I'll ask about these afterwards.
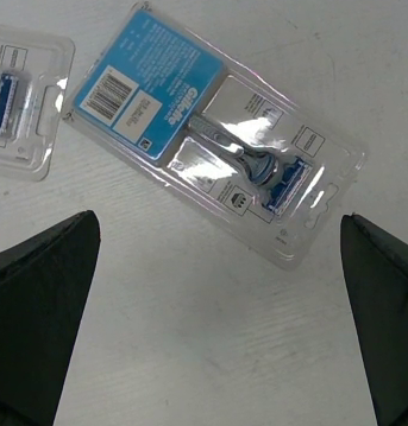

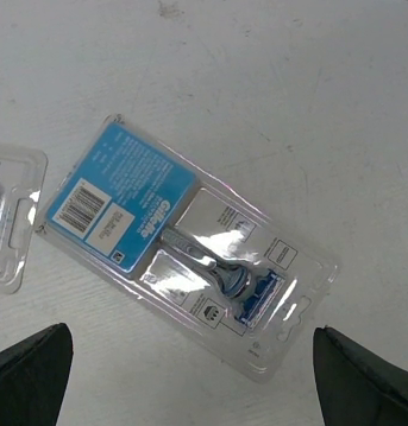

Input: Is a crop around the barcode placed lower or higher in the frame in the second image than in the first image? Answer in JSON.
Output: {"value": "lower"}
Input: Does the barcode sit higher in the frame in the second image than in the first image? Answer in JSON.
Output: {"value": "no"}
